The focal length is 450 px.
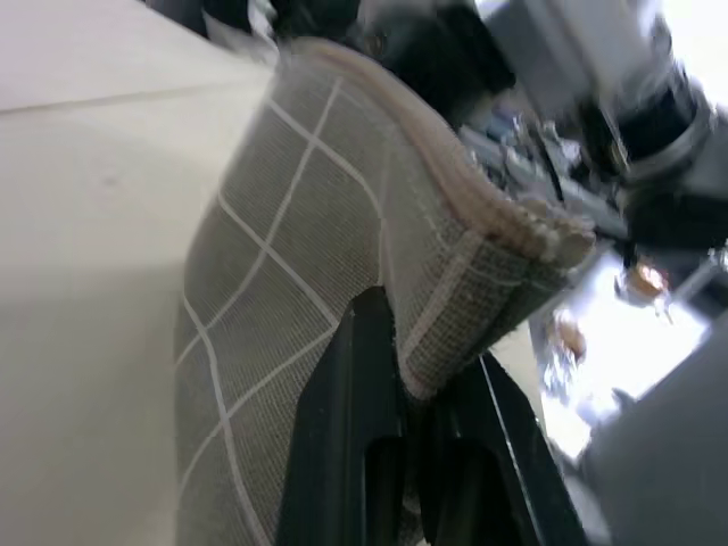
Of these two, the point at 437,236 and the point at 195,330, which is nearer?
the point at 437,236

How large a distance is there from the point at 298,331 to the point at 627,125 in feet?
0.79

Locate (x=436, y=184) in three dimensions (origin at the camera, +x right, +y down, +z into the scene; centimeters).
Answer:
(1.1, -1.3, 6.6)

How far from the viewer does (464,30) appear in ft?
0.47

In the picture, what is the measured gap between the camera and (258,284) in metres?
0.14

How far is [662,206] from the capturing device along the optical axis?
0.894 feet

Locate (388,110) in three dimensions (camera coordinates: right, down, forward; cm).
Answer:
(0.6, -3.5, 9.5)

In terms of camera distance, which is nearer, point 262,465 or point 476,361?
point 476,361

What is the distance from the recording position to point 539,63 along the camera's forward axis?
0.14 m

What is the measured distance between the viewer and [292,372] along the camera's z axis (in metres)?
0.10

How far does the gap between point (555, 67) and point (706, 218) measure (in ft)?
0.63

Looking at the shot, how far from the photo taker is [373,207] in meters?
0.10

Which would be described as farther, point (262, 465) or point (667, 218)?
point (667, 218)

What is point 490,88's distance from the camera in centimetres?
15.5

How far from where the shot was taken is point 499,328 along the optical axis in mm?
60

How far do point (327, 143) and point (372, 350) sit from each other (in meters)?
0.07

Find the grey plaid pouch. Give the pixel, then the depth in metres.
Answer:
(296, 296), 0.119 metres

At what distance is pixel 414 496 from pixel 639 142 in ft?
0.87
